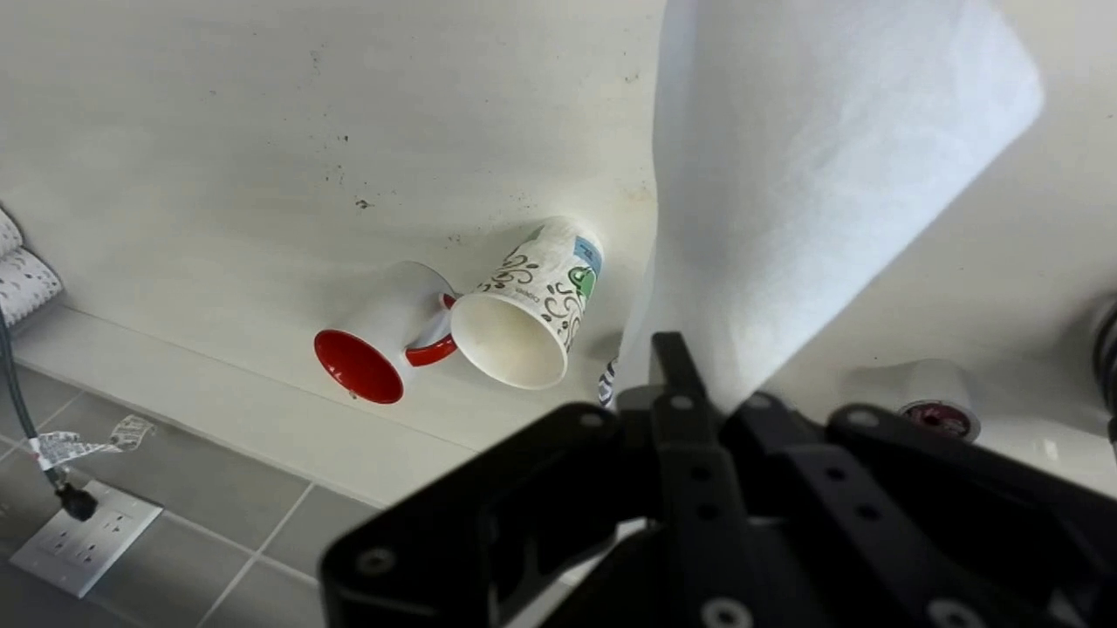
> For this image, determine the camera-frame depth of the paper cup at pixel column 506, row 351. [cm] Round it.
Close to 47 centimeters.
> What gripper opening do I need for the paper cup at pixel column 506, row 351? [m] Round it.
I'd estimate 0.07 meters.
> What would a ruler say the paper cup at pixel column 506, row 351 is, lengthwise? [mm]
It's 127 millimeters long.
